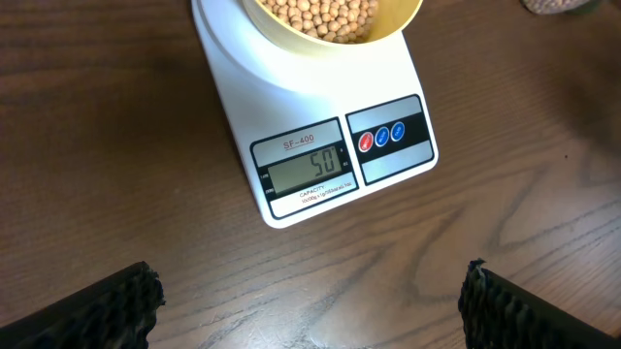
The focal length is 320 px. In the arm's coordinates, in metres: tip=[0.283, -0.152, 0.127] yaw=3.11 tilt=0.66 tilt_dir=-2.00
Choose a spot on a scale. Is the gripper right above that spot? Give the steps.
Scale: pixel (328, 115)
Spot straight below the gripper: (255, 249)
Gap right in the image ~ 0.045 m
Gap up in the image ~ 0.094 m
Image right, in the arm's axes = (cos(yaw), sin(yaw)) = (cos(3.11), sin(3.11)) = (-1.000, 0.032)
Image up, in the arm's axes = (-sin(yaw), cos(yaw)) = (-0.032, -1.000)
Move = gap right * image right + gap up * image up = 0.045 * (-1.000, 0.032) + 0.094 * (-0.032, -1.000) = (-0.048, -0.093) m
Target = tip + move = (0.283, -0.152) + (-0.048, -0.093) = (0.235, -0.245) m
Distance to move = sqrt((-0.048)**2 + (-0.093)**2) = 0.105 m
Lined up (within 0.02 m)? 0.105 >= 0.02, so no
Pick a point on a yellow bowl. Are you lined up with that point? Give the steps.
Yellow bowl: pixel (289, 37)
Spot straight below the gripper: (255, 249)
Gap right in the image ~ 0.004 m
Gap up in the image ~ 0.118 m
Image right, in the arm's axes = (cos(yaw), sin(yaw)) = (cos(3.11), sin(3.11)) = (-1.000, 0.032)
Image up, in the arm's axes = (-sin(yaw), cos(yaw)) = (-0.032, -1.000)
Move = gap right * image right + gap up * image up = 0.004 * (-1.000, 0.032) + 0.118 * (-0.032, -1.000) = (-0.008, -0.118) m
Target = tip + move = (0.283, -0.152) + (-0.008, -0.118) = (0.275, -0.270) m
Distance to move = sqrt((-0.008)**2 + (-0.118)**2) = 0.118 m
Lined up (within 0.02 m)? 0.118 >= 0.02, so no
